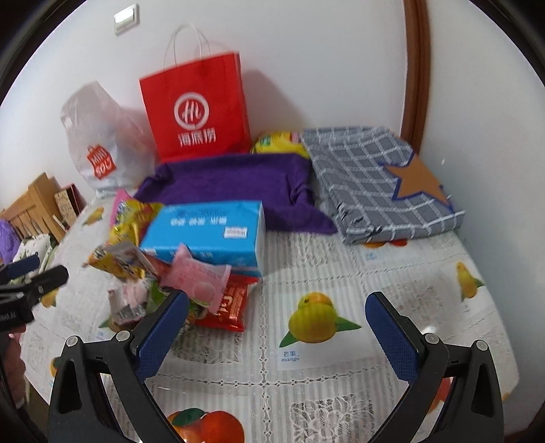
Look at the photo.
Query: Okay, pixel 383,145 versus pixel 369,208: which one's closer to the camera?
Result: Pixel 369,208 is closer to the camera.
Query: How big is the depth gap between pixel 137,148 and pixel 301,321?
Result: Estimated 19.7 centimeters.
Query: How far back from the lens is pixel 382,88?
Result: Looks like 43.2 centimeters.
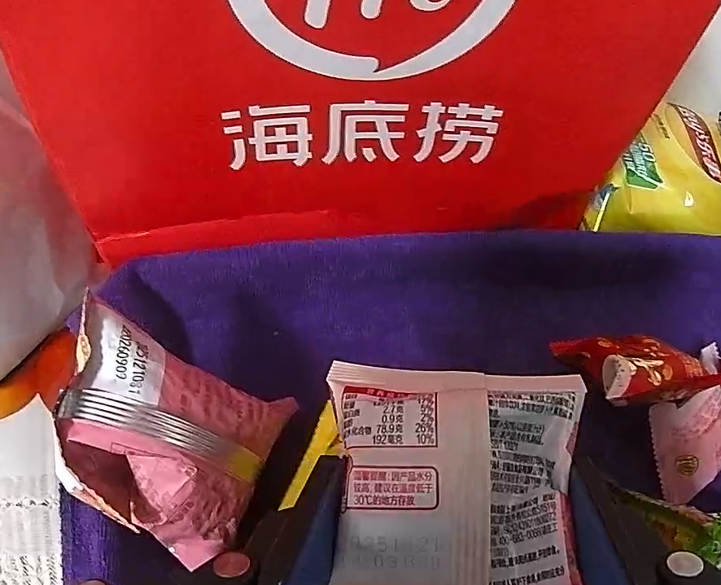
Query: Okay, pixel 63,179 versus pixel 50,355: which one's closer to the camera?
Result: Pixel 63,179 is closer to the camera.
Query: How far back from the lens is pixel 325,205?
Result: Looks like 19.4 centimeters.
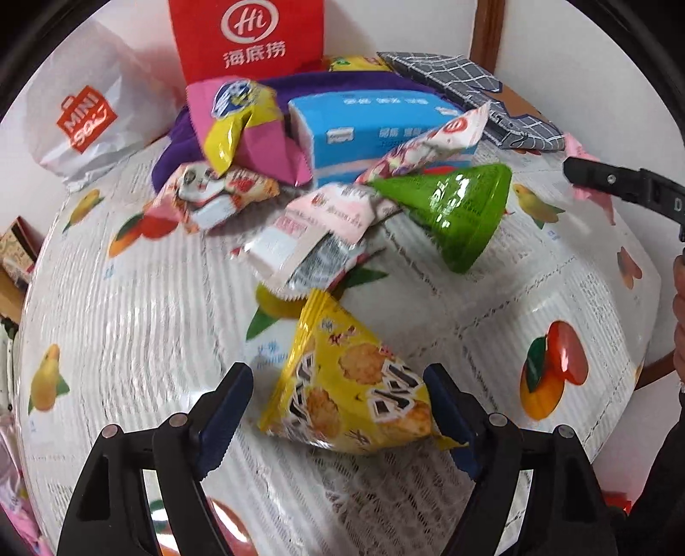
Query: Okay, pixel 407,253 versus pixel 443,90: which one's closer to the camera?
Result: Pixel 407,253 is closer to the camera.
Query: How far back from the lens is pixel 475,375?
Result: Looks like 12.4 centimeters.
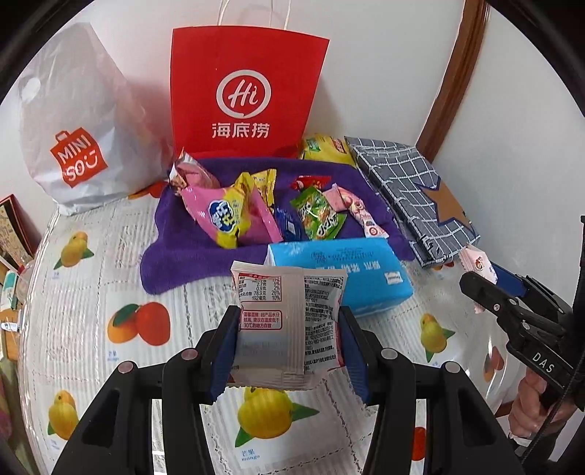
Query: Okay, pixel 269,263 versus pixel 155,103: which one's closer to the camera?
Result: Pixel 269,263 is closer to the camera.
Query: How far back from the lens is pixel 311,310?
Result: Looks like 10.9 centimeters.
